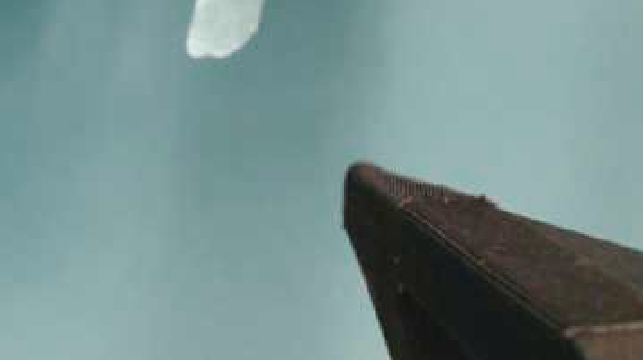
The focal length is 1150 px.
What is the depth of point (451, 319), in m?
0.125
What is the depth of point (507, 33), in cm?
21.0
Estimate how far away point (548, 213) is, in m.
0.210
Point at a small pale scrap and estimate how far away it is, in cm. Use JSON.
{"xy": [229, 4], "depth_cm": 20.4}
